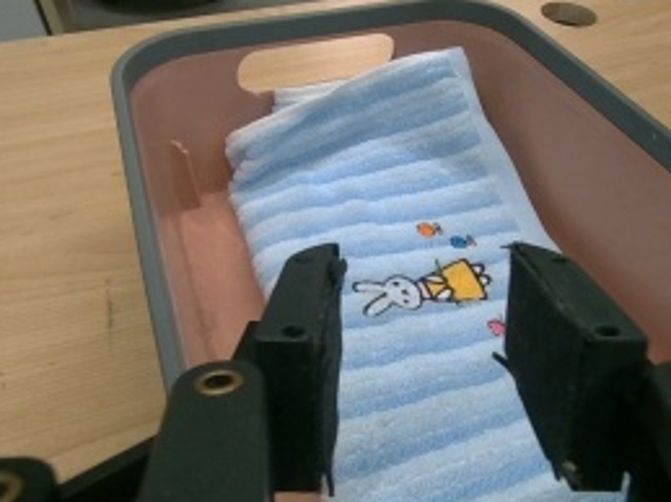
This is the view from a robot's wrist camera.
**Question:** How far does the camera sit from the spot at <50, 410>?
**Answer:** 227 millimeters

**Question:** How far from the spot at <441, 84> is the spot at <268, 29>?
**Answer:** 87 millimeters

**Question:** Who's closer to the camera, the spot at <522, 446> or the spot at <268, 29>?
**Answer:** The spot at <522, 446>

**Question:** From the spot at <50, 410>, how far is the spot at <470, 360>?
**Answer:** 166 millimeters

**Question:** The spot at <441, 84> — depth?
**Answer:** 277 millimeters

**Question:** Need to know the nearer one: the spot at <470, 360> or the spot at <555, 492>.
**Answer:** The spot at <555, 492>

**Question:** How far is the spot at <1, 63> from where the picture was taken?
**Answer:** 408 millimeters

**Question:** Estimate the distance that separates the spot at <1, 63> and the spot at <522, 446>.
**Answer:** 420 millimeters

